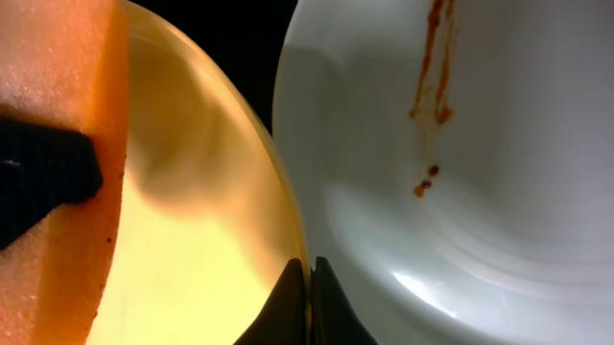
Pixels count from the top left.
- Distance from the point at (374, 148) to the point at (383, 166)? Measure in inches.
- 0.3 inches
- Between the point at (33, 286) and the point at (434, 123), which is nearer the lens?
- The point at (33, 286)
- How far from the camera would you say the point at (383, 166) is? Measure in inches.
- 4.4 inches
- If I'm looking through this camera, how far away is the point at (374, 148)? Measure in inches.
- 4.4 inches
